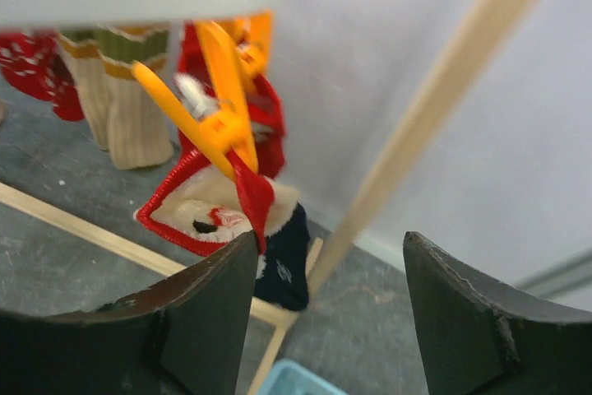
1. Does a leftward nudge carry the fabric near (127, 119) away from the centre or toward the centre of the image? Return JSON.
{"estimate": "away from the centre"}
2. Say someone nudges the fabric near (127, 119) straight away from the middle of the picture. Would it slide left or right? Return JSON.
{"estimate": "left"}
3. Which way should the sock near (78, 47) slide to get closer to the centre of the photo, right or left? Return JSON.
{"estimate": "right"}
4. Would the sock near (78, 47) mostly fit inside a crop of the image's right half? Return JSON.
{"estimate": "no"}
